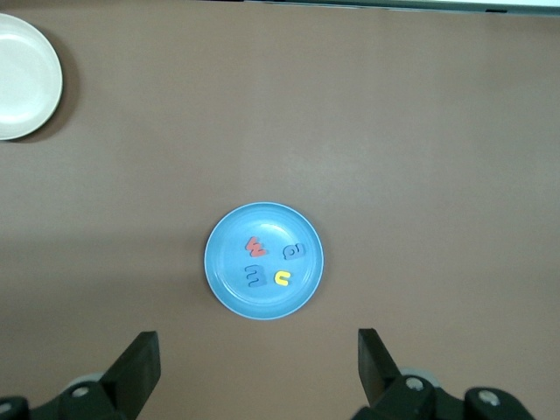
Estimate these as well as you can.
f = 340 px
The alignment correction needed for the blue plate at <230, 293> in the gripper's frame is 3 inches left and 5 inches down.
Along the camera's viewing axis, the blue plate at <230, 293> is 23 inches out.
